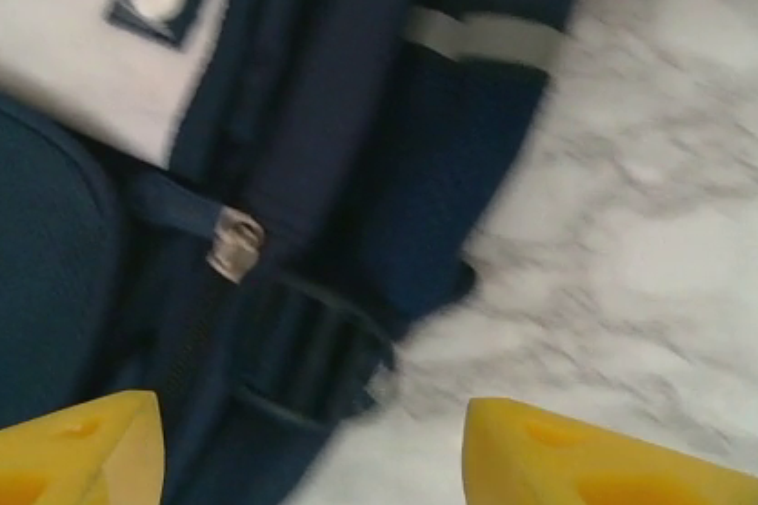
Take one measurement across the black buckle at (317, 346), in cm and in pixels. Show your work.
Real size ~ 3.3 cm
Opposite edges: (289, 424), (337, 292)
Size in the image = sqrt((337 - 289)**2 + (424 - 292)**2) = 140 px
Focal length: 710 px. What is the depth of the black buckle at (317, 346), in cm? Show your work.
Depth = focal length * real size / size in the image = 710 * 3.3 / 140 = 16.7 cm
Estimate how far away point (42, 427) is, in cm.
7.9
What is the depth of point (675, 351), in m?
0.195
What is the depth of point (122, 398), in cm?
8.7
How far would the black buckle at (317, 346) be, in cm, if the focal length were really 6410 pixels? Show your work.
Depth = focal length * real size / size in the image = 6410 * 3.3 / 140 = 151.1 cm
